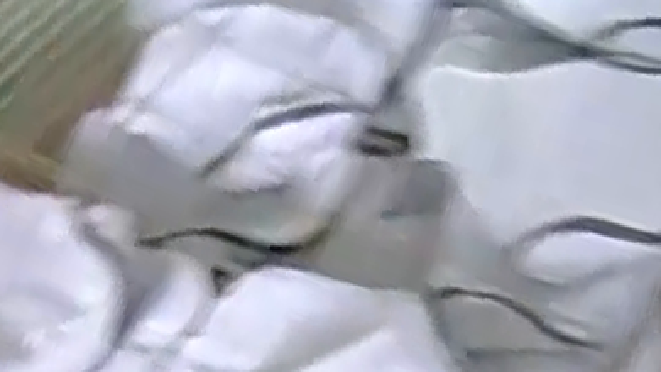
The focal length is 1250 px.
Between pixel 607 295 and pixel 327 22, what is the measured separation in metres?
0.39

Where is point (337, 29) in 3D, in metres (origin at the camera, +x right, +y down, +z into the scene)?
(0.006, -0.145, 1.157)

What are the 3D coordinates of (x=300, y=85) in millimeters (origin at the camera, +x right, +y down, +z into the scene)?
(-27, -90, 1121)

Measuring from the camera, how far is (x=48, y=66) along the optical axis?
4.172 ft

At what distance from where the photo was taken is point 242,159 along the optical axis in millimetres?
1107

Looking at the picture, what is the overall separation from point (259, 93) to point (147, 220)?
16.3 cm

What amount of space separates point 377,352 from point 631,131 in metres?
0.27

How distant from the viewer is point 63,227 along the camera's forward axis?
1.10 meters

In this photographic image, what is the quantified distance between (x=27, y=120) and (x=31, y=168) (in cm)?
5.4

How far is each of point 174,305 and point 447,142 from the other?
0.840 feet

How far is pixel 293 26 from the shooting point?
114.5cm

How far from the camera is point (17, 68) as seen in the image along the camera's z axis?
4.085 feet

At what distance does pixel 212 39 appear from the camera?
3.754 ft

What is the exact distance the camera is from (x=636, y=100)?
0.97 m

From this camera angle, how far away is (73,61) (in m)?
1.30

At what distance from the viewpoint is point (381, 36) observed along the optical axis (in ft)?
3.81

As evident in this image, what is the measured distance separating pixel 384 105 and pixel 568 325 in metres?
0.30

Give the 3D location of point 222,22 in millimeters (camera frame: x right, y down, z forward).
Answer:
(-99, -150, 1149)
